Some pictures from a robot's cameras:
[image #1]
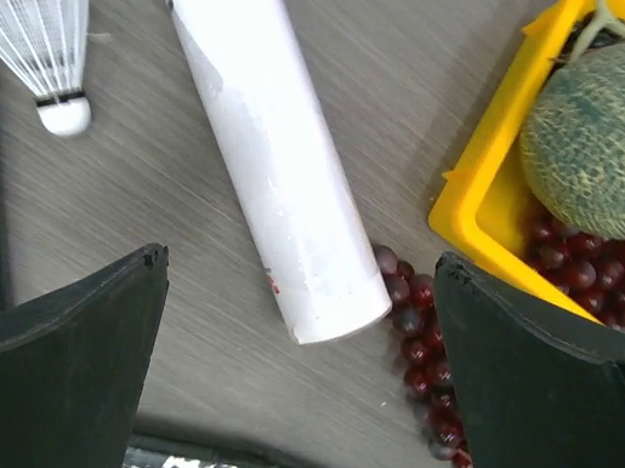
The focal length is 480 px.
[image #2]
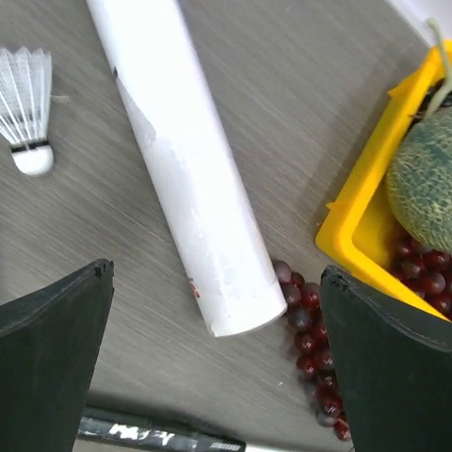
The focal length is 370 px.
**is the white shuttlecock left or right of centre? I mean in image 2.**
left

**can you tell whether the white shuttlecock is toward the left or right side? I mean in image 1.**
left

